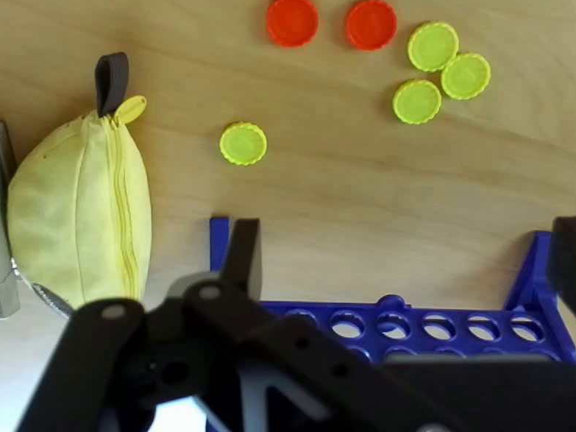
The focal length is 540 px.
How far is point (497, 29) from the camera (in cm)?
33.8
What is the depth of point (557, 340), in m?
0.396
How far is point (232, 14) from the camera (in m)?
0.327
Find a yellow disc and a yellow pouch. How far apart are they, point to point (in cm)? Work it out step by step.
Yellow disc: pixel (432, 40), depth: about 33.7 cm
Yellow pouch: pixel (79, 195), depth: about 34.5 cm
Difference in the image plane: about 24.4 cm
Depth difference = 34.5 - 33.7 = 0.8 cm
Total distance = sqrt(difference in the image plane^2 + depth difference^2) = sqrt(24.4^2 + 0.8^2) = 24.4 cm
